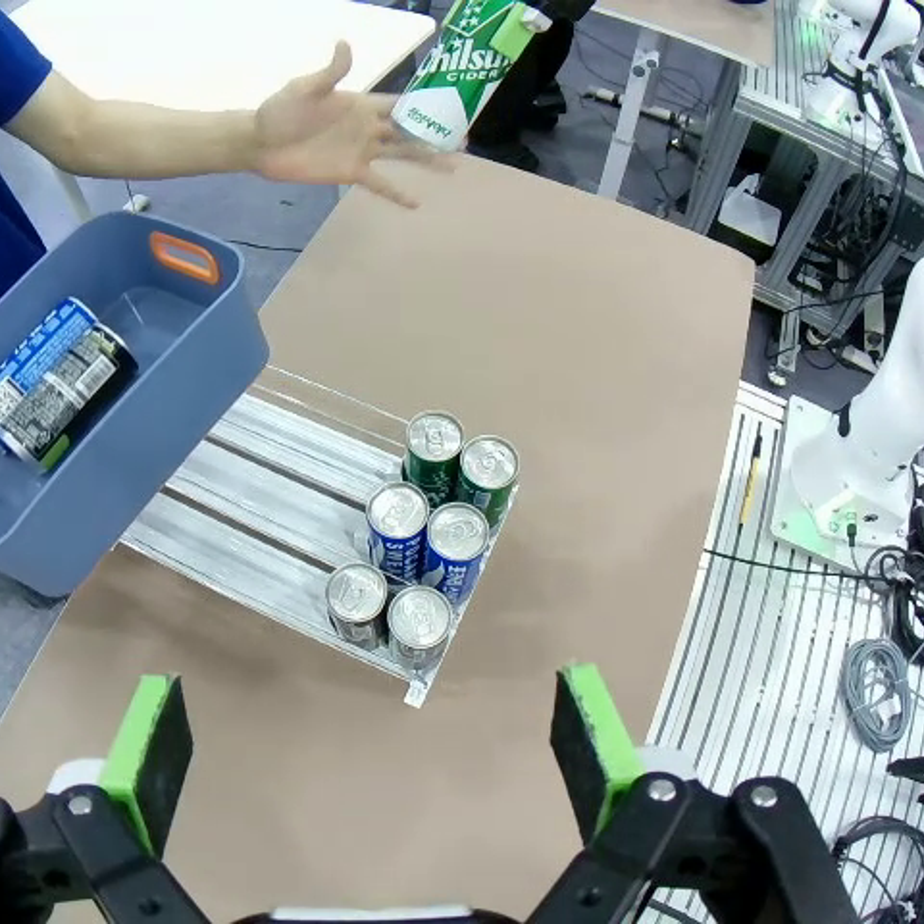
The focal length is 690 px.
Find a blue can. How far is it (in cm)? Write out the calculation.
Location: (397, 511)
Endpoints: (370, 529), (424, 534)
Span in the image = sqrt((424 - 370)^2 + (534 - 529)^2) = 54 px
True span: about 4.4 cm
Distance = focal length * true span / span in the image = 690 * 4.4 / 54 = 56.2 cm
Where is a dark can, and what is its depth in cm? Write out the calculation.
Location: (487, 461)
Endpoints: (461, 470), (513, 489)
Span in the image = sqrt((513 - 461)^2 + (489 - 470)^2) = 55 px
True span: about 4.8 cm
Distance = focal length * true span / span in the image = 690 * 4.8 / 55 = 60.2 cm
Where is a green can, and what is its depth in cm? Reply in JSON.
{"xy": [487, 33], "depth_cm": 38.2}
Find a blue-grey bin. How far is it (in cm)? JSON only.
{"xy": [153, 278], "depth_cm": 58.4}
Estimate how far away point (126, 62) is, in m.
1.189
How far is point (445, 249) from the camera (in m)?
0.898
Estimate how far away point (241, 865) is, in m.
0.564
